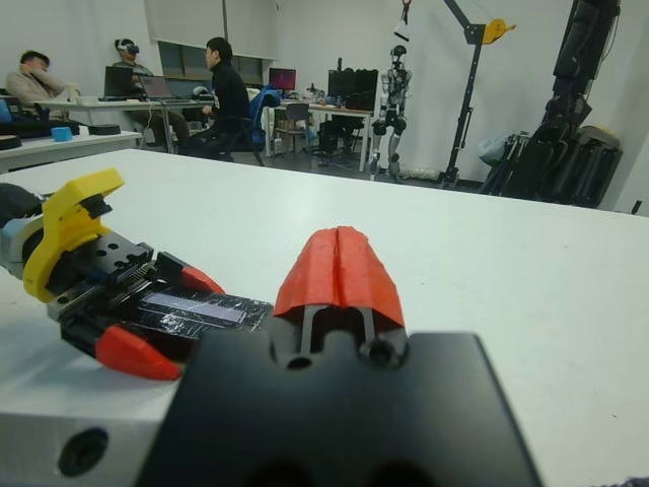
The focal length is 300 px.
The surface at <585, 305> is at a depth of 0.3 m.
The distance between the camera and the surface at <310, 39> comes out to 3.7 m.
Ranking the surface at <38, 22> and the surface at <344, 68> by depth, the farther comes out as the surface at <344, 68>.
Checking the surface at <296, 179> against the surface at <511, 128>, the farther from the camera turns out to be the surface at <511, 128>.
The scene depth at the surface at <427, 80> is 2.9 m.
